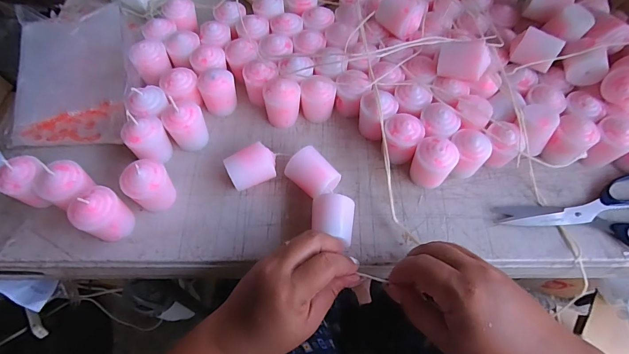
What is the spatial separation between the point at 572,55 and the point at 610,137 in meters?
0.09

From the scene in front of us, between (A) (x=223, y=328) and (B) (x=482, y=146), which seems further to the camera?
(B) (x=482, y=146)

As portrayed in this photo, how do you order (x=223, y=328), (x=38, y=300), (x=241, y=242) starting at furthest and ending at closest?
(x=38, y=300) → (x=241, y=242) → (x=223, y=328)

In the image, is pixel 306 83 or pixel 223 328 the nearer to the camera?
pixel 223 328

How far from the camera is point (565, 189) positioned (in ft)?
1.18

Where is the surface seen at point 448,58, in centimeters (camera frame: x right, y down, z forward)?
(13.4, -11.8, 35.3)

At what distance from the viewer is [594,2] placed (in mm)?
398

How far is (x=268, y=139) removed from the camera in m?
0.38

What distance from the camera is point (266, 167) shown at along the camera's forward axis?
336 millimetres

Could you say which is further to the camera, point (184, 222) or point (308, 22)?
point (308, 22)

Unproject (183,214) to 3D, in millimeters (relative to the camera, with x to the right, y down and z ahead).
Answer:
(-125, 35, 337)

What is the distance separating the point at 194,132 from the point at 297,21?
0.591 feet

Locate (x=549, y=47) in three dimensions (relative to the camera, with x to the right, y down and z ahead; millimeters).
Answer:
(245, -135, 369)

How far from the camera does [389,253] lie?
325 millimetres

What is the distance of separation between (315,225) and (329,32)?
231mm

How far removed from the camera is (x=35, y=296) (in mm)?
368

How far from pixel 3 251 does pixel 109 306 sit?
30.70 inches

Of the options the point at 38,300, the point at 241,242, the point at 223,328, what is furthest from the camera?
the point at 38,300

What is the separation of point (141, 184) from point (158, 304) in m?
0.52

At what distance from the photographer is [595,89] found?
0.37m

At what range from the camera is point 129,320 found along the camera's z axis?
1.00 meters

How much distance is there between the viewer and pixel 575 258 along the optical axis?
0.33 meters

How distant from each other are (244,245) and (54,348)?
925 millimetres
